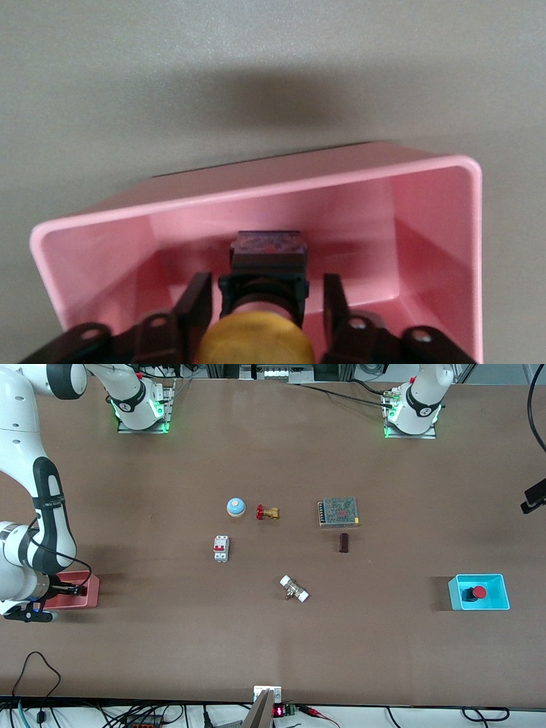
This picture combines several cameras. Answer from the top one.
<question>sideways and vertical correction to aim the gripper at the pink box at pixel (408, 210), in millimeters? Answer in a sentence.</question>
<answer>Move 69 mm right and 36 mm up to align with the pink box at pixel (408, 210).</answer>
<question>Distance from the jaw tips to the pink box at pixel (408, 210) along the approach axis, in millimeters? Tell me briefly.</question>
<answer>14 mm forward.</answer>
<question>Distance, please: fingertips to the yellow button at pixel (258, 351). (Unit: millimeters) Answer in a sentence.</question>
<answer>The yellow button at pixel (258, 351) is 59 mm away.</answer>
